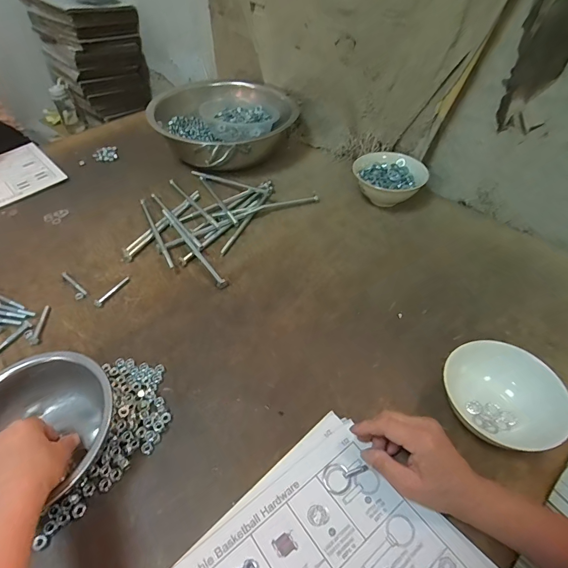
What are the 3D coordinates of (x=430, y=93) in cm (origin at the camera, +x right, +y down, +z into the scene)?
(27.0, -35.2, 68.7)

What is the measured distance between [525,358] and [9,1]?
6.900 feet

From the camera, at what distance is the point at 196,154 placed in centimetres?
83.7

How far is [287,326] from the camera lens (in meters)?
0.570

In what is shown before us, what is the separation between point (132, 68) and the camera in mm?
1476

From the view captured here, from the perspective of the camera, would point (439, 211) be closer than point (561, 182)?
No

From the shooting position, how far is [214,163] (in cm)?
84.5

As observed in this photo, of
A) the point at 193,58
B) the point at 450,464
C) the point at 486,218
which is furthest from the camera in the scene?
the point at 193,58

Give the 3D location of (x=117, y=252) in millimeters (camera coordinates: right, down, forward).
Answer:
(-312, -60, 685)

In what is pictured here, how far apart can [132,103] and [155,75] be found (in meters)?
0.157

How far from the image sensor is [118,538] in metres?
0.390

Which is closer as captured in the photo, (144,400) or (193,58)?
(144,400)

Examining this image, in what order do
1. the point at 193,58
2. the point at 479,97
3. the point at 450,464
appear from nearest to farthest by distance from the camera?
the point at 450,464
the point at 479,97
the point at 193,58

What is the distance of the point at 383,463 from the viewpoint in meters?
0.393

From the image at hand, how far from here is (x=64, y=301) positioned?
0.599m

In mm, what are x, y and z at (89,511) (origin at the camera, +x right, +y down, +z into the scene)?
(-211, 247, 400)

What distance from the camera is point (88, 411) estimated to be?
0.464 metres

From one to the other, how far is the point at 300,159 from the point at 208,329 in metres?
0.522

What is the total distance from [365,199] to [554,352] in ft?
1.410

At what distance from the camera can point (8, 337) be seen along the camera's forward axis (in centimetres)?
55.3

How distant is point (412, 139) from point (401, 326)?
0.420 meters

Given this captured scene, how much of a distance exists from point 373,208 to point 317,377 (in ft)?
1.353
